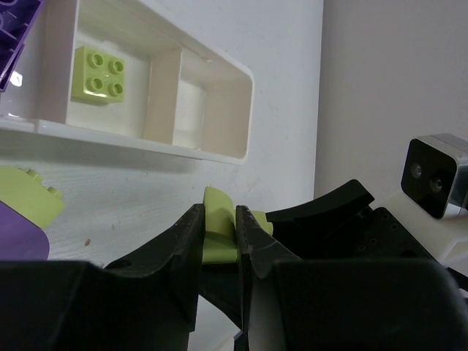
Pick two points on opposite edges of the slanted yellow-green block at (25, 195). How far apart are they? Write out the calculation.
Real size ≈ 2.3 cm
Edge pixels: (15, 210), (40, 175)
Apparent size = sqrt((40 - 15)^2 + (210 - 175)^2) = 43 px
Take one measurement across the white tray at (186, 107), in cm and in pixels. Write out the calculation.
Real size ≈ 19.1 cm
Edge pixels: (27, 57), (252, 92)
Apparent size = sqrt((252 - 27)^2 + (92 - 57)^2) = 228 px
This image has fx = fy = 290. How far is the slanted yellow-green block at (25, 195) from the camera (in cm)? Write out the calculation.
Depth = focal length * real size / apparent size = 290 * 2.3 / 43 = 15.5 cm
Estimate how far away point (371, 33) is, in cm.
63.9
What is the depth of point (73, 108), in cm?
20.4
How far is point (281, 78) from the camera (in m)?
0.496
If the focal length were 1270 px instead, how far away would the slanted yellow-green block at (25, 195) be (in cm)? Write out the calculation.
Depth = focal length * real size / apparent size = 1270 * 2.3 / 43 = 67.9 cm
